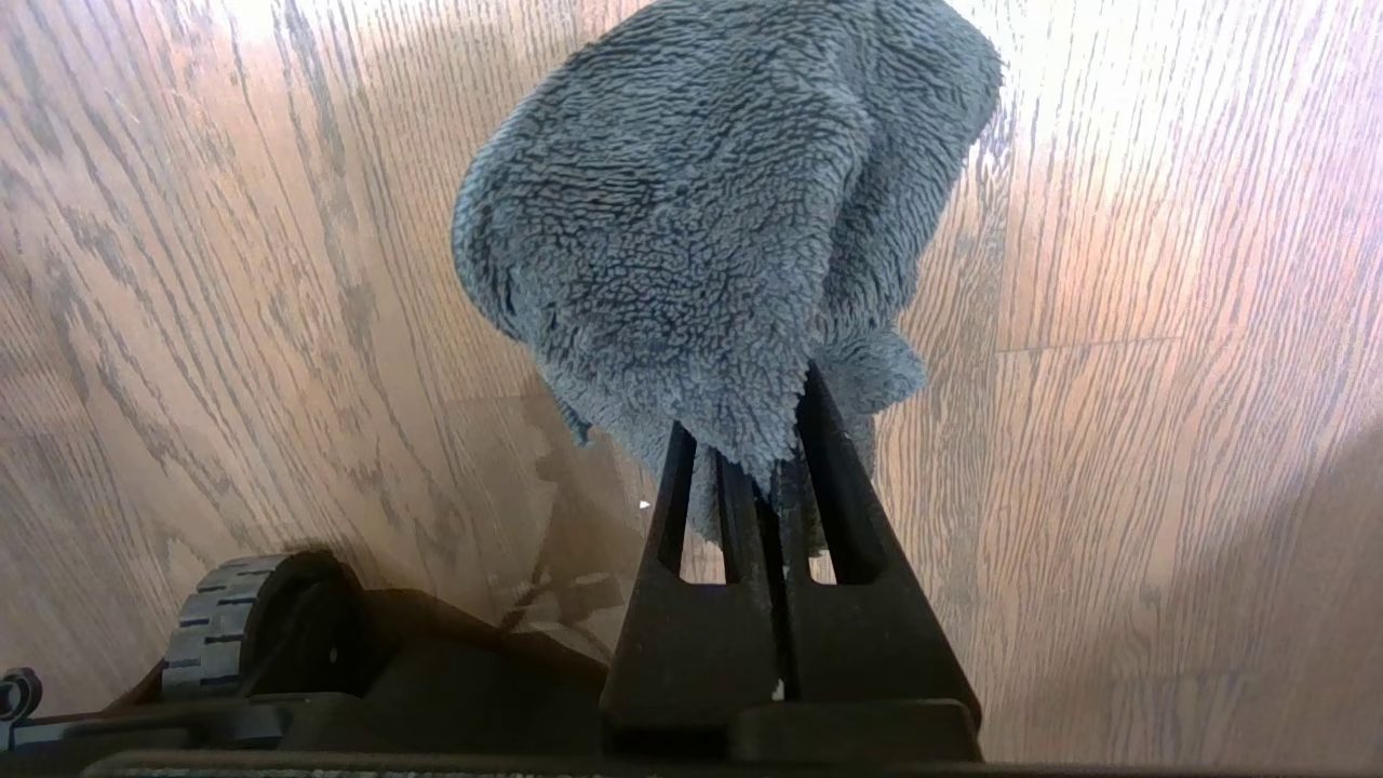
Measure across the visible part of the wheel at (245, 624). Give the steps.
Actual size ≈ 13.0 cm
Opposite edges: (176, 628), (361, 619)
Apparent size = sqrt((361 - 176)^2 + (628 - 619)^2) = 185 px
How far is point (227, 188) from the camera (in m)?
0.430
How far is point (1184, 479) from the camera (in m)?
0.507
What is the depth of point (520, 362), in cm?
47.4
